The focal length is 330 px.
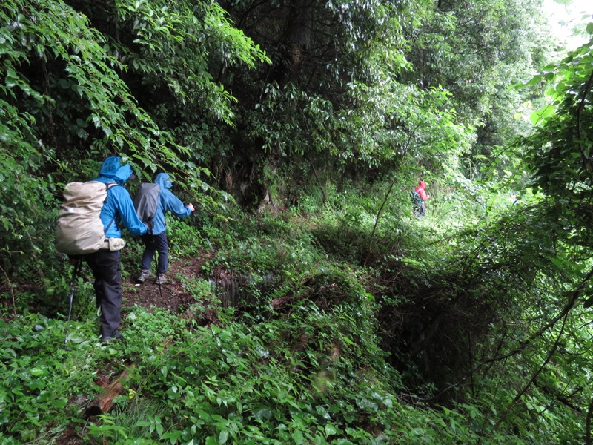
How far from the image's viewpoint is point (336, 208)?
36.1 ft

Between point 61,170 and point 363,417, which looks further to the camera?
point 61,170

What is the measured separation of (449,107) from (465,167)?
354 centimetres

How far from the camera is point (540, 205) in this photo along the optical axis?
3668mm

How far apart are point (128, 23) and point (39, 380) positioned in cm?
567

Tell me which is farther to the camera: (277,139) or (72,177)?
(277,139)

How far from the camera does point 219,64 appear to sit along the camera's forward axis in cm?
742

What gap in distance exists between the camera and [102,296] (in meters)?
3.57

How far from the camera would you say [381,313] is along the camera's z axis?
550 cm

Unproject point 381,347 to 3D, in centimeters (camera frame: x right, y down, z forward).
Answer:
(134, 197, 520)

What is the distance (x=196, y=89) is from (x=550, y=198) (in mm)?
5350

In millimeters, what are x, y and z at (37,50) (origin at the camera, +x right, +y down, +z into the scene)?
(-2658, -1768, 3389)

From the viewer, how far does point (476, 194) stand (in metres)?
6.46

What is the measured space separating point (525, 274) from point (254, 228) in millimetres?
5378

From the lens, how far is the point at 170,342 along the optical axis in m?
3.68

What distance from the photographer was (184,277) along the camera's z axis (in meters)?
5.35

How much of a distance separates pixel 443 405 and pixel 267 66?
809 cm

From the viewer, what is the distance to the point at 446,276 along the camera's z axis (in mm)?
5121

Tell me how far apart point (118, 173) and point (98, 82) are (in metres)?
0.96

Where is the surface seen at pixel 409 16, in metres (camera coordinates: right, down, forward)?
(2.72, -4.94, 7.94)

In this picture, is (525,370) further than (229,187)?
No

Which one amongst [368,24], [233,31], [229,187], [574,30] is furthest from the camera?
[229,187]

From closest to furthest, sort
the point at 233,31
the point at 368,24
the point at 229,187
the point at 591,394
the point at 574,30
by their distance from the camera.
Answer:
1. the point at 574,30
2. the point at 591,394
3. the point at 233,31
4. the point at 368,24
5. the point at 229,187
